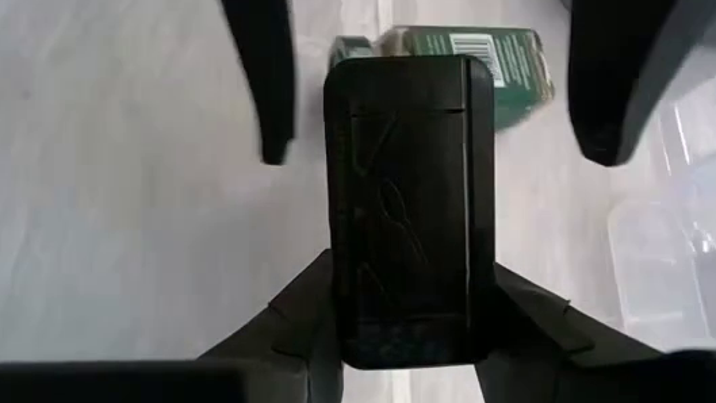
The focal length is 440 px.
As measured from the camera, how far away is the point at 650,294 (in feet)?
0.824

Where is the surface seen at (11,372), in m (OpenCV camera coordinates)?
(-0.027, 0.013, 0.034)

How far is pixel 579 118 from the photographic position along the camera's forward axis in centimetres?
9.3

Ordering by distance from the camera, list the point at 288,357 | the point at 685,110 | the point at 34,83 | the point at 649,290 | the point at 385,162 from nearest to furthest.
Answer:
the point at 288,357, the point at 385,162, the point at 34,83, the point at 649,290, the point at 685,110

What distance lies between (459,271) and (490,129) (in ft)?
0.093

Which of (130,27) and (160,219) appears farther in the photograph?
(130,27)

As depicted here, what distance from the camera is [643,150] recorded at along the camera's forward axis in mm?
289

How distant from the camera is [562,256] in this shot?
0.249m

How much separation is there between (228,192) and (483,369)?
0.524 feet

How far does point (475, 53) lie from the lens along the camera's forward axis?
0.216 metres

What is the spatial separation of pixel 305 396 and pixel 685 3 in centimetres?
9.4

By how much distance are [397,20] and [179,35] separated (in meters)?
0.130

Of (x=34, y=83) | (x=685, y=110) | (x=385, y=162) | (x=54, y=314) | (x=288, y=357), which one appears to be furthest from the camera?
(x=685, y=110)

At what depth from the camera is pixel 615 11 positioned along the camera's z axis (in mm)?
86

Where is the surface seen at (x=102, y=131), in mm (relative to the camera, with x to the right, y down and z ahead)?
(-123, -34, 210)

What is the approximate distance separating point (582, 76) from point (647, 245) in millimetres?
219

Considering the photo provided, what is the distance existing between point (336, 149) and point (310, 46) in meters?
0.188

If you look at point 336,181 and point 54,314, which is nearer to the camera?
point 336,181

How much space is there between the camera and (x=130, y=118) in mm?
216

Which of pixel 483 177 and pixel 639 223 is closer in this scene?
pixel 483 177

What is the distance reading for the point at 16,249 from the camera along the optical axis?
0.612 ft

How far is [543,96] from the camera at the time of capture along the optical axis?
0.224 m

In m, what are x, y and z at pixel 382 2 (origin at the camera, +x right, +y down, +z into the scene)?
(0.015, -0.127, 0.277)
